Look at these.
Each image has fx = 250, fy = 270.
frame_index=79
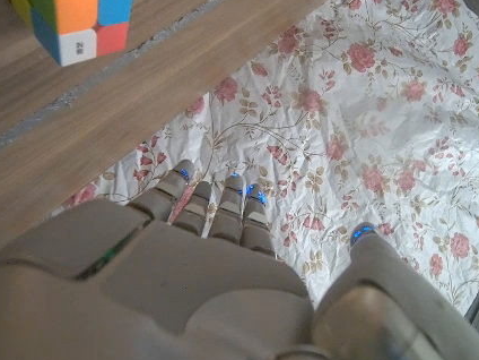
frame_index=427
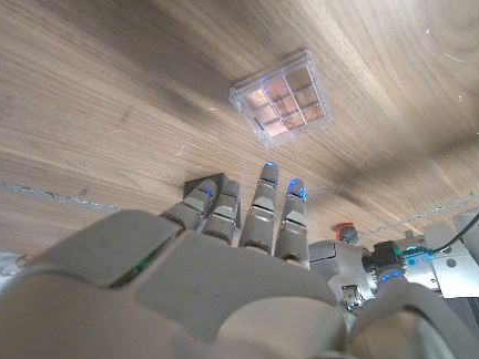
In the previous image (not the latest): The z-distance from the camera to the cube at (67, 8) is 14.2cm.
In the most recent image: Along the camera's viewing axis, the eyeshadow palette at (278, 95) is 20.8cm out.
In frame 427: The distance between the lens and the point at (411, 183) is 33.4cm.
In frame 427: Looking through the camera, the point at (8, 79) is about 21.2cm away.
